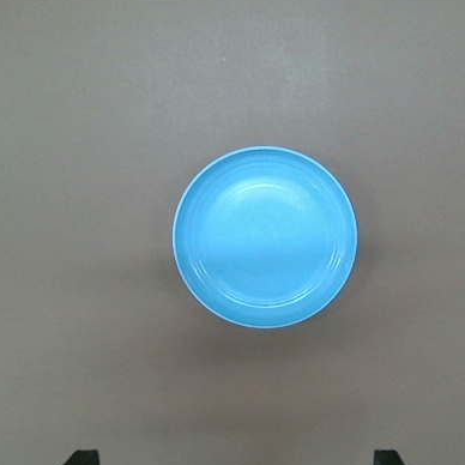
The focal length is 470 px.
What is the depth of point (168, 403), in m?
0.57
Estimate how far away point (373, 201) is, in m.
0.51
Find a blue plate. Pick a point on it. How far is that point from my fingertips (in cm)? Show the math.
Where the fingertips would meet: pixel (238, 460), depth ≈ 16.4 cm
Blue plate: pixel (265, 224), depth ≈ 51.2 cm
Ahead = object depth - fingertip depth = 51.2 - 16.4 = 34.8 cm
Right of the fingertips ≈ 0.8 cm
Down from the fingertips ≈ -12.8 cm
Straight-line distance = sqrt(ahead^2 + right^2 + down^2) = sqrt(34.8^2 + 0.8^2 + (-12.8)^2) = 37.1 cm
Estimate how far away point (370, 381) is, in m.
0.57
